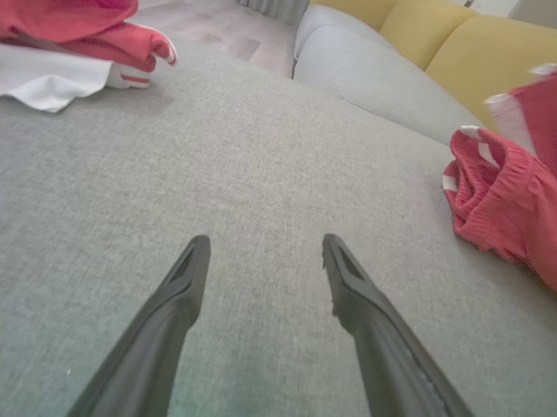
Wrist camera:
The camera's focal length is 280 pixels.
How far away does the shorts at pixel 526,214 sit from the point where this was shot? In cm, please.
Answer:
18.9 cm.
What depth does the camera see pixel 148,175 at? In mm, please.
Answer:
155 mm.
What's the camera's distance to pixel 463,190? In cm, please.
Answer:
22.5 cm.
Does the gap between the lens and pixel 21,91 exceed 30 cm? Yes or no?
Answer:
No.
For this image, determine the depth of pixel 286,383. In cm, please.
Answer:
11.4 cm.
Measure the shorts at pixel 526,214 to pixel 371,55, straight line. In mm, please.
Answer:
885 mm.
